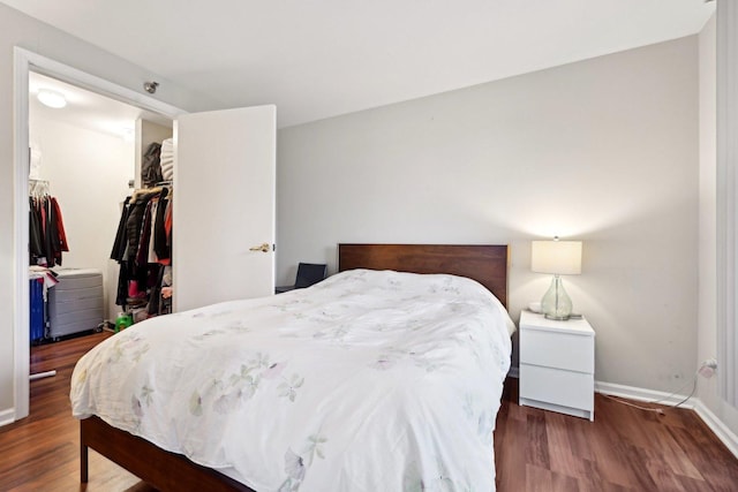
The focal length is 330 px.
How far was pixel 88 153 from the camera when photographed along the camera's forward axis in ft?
12.7

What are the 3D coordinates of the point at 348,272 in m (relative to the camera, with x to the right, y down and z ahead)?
(-0.16, 0.22, 2.71)

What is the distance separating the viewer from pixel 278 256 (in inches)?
143

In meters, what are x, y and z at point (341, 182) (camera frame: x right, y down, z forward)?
(-0.26, -0.62, 3.23)

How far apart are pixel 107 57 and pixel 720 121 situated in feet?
11.3

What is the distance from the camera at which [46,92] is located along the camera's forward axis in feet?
9.12

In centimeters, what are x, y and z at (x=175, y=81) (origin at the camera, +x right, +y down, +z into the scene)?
(-153, -131, 264)

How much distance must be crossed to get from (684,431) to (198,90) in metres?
4.02

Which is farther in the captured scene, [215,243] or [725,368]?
[215,243]

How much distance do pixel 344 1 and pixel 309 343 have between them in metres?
1.74

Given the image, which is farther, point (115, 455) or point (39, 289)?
point (39, 289)

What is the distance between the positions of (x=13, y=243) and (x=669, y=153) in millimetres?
3916

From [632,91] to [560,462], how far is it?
7.50 ft

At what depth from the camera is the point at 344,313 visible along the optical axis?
1680mm

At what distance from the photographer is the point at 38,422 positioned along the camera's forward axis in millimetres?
1828

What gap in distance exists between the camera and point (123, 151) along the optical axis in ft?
13.5

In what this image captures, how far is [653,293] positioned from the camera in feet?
7.03

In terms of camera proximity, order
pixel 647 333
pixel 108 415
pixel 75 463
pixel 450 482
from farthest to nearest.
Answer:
1. pixel 647 333
2. pixel 75 463
3. pixel 108 415
4. pixel 450 482

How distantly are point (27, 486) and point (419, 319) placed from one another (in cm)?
174

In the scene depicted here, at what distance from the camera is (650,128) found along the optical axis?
2.14m

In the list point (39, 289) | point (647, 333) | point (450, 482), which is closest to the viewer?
point (450, 482)

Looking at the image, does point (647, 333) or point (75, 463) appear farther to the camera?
point (647, 333)

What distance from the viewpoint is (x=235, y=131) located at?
8.11ft
